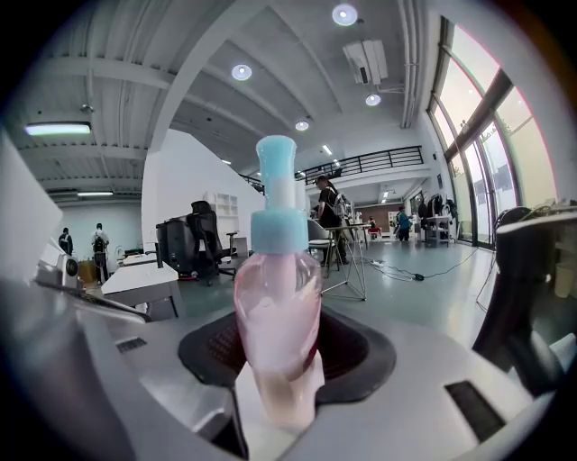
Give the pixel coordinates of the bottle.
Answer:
(278, 324)

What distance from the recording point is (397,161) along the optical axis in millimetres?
4073

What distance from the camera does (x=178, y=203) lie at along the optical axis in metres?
2.549

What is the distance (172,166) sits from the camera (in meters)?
2.381

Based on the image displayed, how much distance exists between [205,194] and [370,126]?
6.700 metres

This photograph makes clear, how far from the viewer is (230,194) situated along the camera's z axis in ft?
12.688

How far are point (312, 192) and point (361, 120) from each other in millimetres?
3915

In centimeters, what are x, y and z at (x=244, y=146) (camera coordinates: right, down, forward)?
(-238.4, -511.0, 663.8)

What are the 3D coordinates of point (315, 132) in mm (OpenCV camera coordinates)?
(1379, -5055, 5574)

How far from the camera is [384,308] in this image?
87.7 cm

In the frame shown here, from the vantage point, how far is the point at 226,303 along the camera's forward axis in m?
1.221

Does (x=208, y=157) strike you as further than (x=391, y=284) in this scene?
Yes

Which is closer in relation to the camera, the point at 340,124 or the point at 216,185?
the point at 216,185

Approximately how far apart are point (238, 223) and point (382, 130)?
21.901 ft

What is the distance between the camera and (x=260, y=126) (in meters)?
5.483

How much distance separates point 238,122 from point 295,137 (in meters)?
2.876

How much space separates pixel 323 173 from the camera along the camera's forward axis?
6.204 metres
